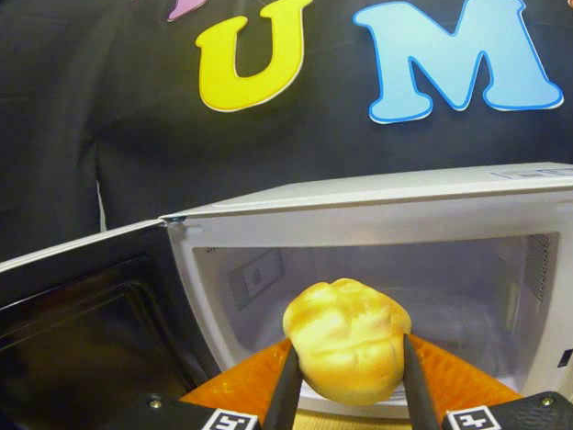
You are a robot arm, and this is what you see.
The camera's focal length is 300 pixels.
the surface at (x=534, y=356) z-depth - 137 millimeters
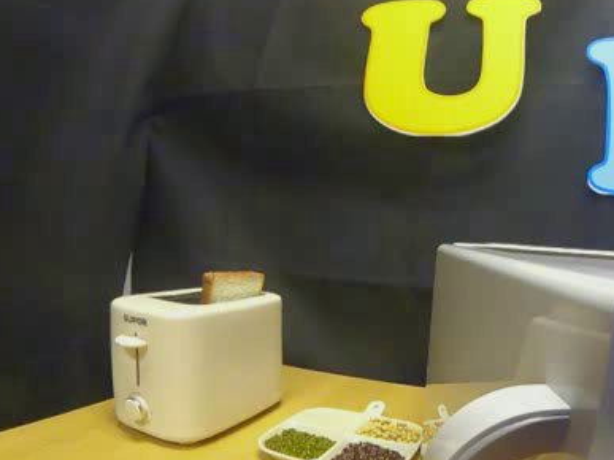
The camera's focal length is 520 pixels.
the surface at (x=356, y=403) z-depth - 652 millimeters
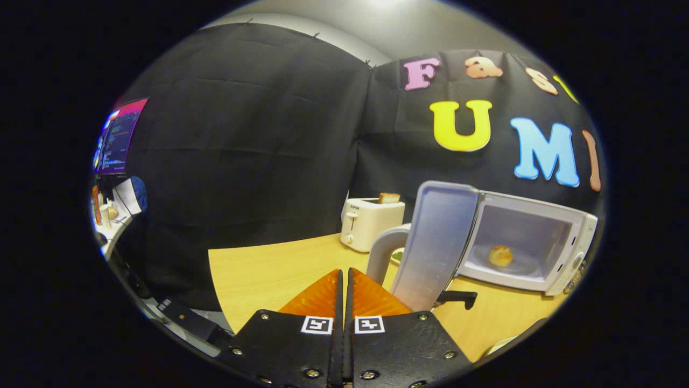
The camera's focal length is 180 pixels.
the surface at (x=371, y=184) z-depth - 966 millimeters
